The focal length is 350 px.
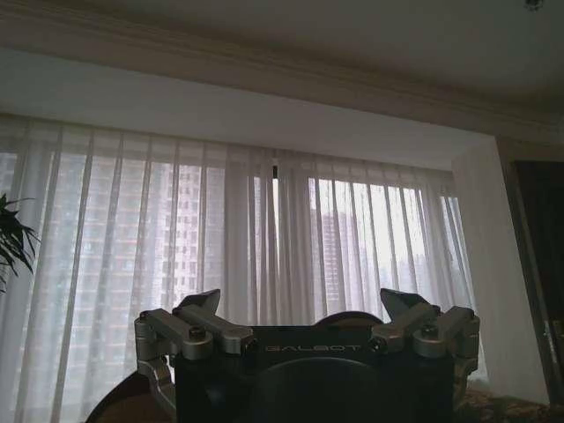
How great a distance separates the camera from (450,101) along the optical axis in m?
2.22

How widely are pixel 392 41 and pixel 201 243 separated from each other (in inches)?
65.74

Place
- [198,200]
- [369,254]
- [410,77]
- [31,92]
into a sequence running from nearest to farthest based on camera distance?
1. [31,92]
2. [410,77]
3. [198,200]
4. [369,254]

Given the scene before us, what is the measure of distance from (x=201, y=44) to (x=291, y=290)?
1668 millimetres

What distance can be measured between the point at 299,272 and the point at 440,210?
152.1cm

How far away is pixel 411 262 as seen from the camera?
2.91 metres

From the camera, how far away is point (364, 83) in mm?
2016

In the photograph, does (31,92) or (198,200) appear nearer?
(31,92)

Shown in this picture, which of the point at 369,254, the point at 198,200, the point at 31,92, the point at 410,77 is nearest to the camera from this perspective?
the point at 31,92

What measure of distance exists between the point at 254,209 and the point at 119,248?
941 millimetres

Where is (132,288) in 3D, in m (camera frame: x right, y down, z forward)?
(-0.935, 0.459, 2.154)

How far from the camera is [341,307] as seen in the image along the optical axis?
259.7 centimetres

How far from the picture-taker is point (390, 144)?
8.033ft

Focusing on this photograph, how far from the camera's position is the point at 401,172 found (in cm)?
313.2

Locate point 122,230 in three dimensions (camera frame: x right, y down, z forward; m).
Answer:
(-1.025, 0.101, 2.220)

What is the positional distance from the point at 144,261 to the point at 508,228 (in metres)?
2.33

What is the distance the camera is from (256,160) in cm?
268.3

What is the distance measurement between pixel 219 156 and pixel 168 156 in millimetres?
362

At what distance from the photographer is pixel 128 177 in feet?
7.61

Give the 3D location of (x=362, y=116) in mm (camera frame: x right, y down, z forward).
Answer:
(472, -583, 2067)

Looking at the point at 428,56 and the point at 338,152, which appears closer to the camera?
the point at 428,56

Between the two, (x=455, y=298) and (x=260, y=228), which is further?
(x=455, y=298)

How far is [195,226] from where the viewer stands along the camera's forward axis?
238.5 centimetres
